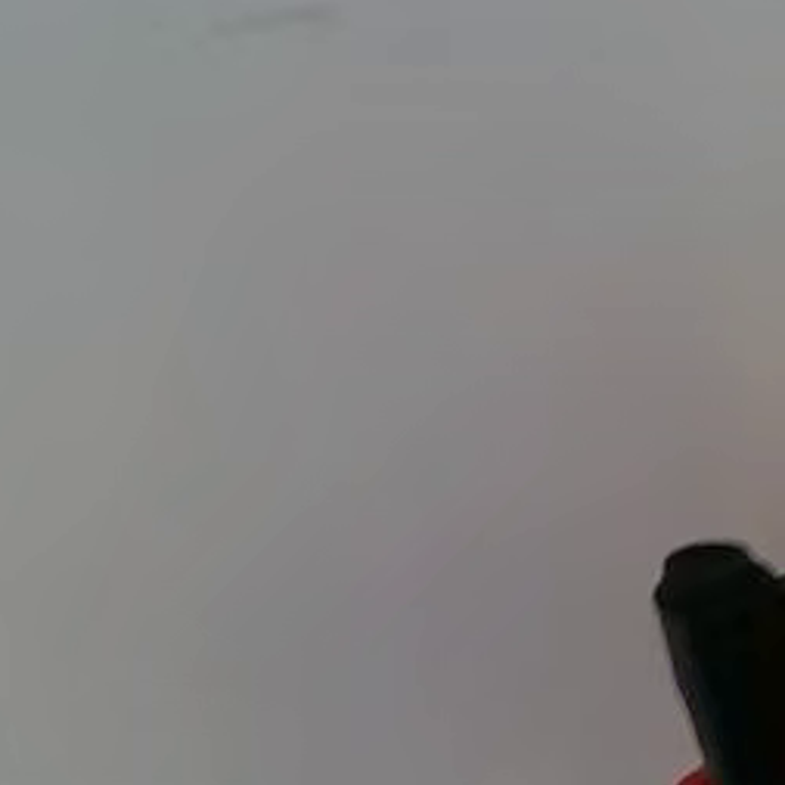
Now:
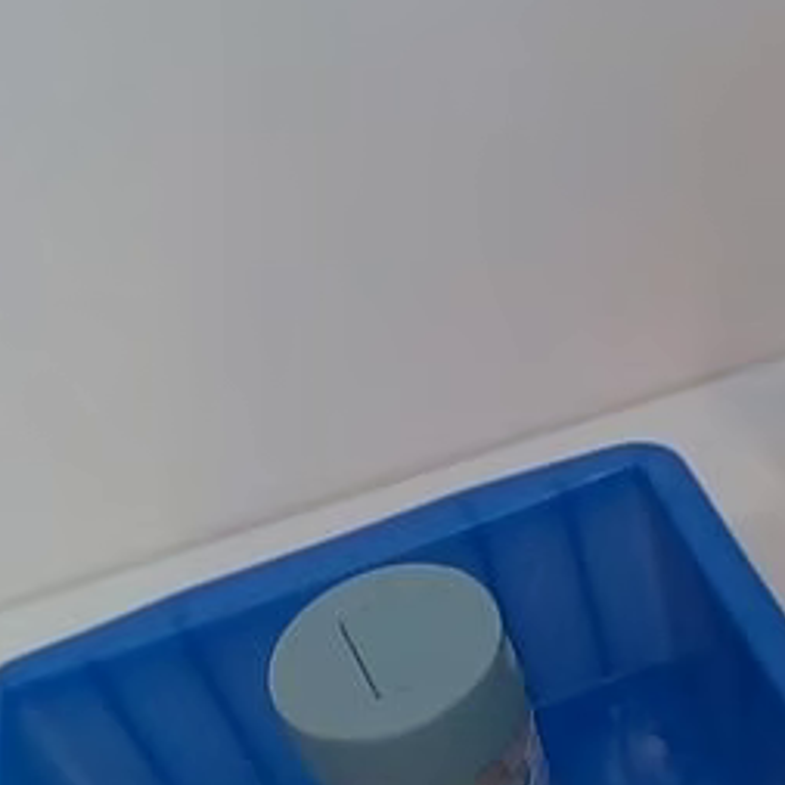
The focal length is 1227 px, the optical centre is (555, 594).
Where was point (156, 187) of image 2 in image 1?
[157, 748]
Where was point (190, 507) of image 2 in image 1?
out of view
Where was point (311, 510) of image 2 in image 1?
out of view
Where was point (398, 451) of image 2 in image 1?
out of view
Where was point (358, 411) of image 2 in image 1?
out of view
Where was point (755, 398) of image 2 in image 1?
out of view
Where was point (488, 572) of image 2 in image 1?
out of view
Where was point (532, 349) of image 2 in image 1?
out of view
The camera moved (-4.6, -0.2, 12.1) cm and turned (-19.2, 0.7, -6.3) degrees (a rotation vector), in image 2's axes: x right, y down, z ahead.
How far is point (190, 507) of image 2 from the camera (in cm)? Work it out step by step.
In image 1: out of view, so can't triangulate
Estimated depth ~ 40.8 cm
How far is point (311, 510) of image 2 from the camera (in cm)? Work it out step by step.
In image 1: out of view, so can't triangulate
Estimated depth ~ 42.1 cm
